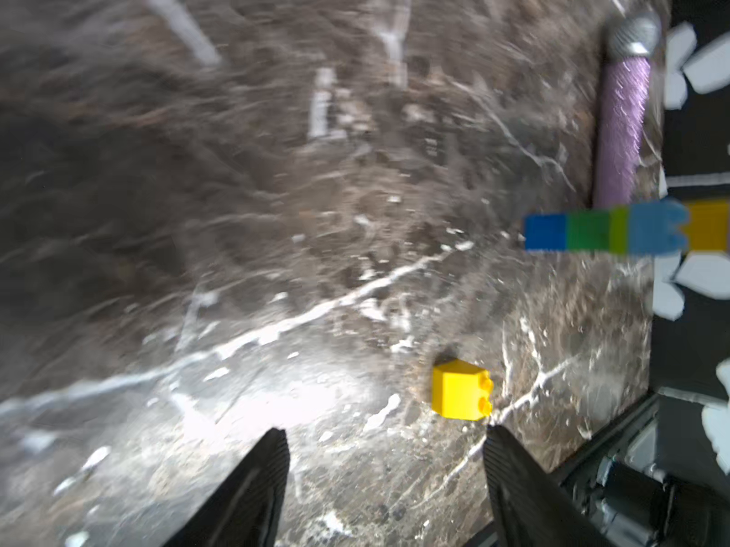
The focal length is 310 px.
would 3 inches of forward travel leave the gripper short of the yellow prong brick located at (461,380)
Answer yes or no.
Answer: Yes.
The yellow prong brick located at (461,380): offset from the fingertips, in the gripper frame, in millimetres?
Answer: 58 millimetres right; 85 millimetres down; 103 millimetres forward.
